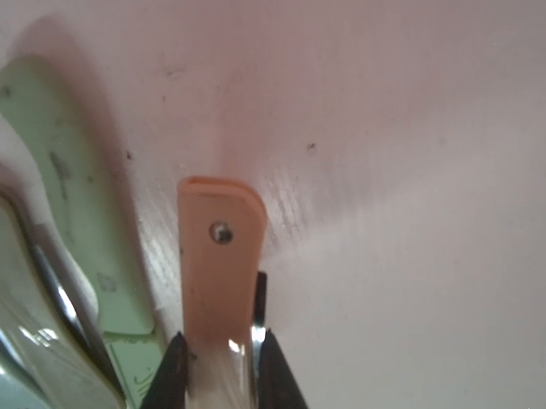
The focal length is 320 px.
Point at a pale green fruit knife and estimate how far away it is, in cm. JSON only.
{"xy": [30, 96], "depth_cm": 7.7}
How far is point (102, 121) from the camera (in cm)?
9.1
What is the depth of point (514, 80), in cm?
9.7
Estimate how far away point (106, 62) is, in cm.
8.6
